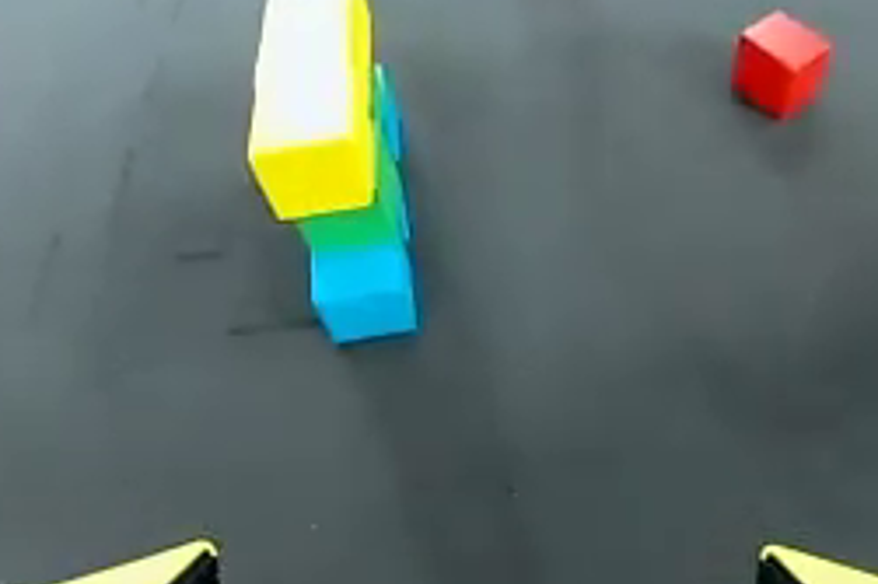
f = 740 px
- If the image were flipped only top to bottom, which side of the yellow cube at (306,117) would the red cube at (781,64) be on, right or left?
- Right.
- If this photo were rotated a quarter turn clockwise, would the red cube at (781,64) end up above or below the yellow cube at (306,117)?
- Below.
- If the photo were read like a map with north at the top, which of the blue cube at (362,288) or the red cube at (781,64) would be further north?
- The red cube.
